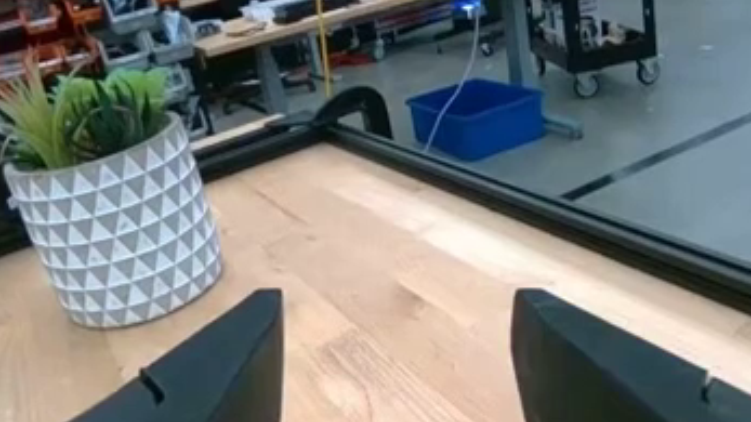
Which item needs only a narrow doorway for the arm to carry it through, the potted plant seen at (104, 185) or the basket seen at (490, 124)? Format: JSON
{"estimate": "the potted plant"}
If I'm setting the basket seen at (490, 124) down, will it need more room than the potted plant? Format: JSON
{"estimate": "yes"}
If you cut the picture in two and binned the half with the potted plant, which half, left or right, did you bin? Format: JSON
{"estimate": "left"}
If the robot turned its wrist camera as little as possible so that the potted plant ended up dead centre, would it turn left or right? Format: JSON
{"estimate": "left"}
